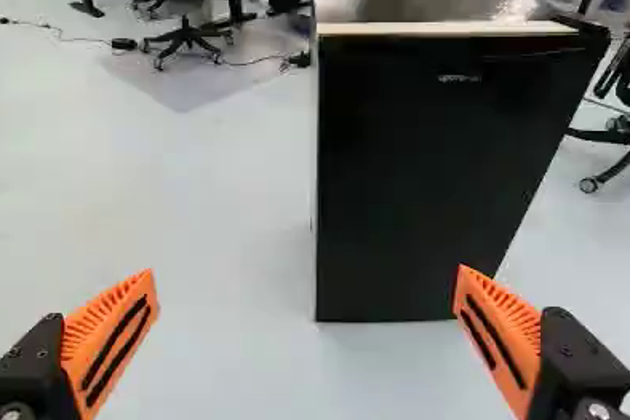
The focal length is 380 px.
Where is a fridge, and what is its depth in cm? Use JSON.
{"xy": [459, 155], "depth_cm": 72.8}
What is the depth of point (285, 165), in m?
1.665
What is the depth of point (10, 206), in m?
1.482
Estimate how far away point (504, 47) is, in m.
0.610
